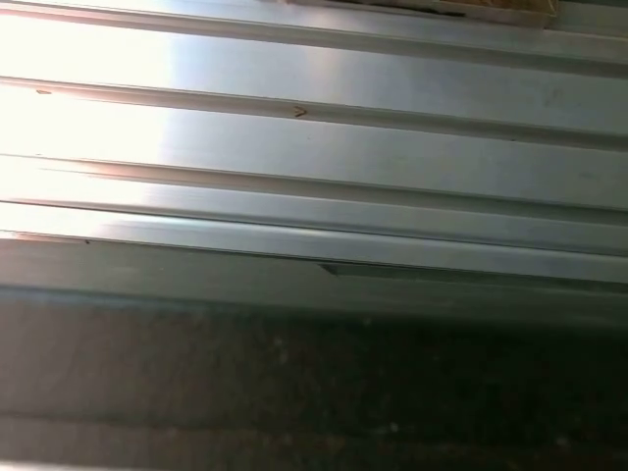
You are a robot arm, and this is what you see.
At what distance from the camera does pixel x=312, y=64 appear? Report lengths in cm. 20.4 cm
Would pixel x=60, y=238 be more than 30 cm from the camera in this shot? No
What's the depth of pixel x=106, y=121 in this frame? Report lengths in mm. 205 mm
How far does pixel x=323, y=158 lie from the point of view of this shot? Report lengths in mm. 208 mm
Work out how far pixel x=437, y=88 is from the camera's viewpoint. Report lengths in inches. 8.1 in
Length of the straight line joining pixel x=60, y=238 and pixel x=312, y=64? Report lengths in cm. 16.9 cm
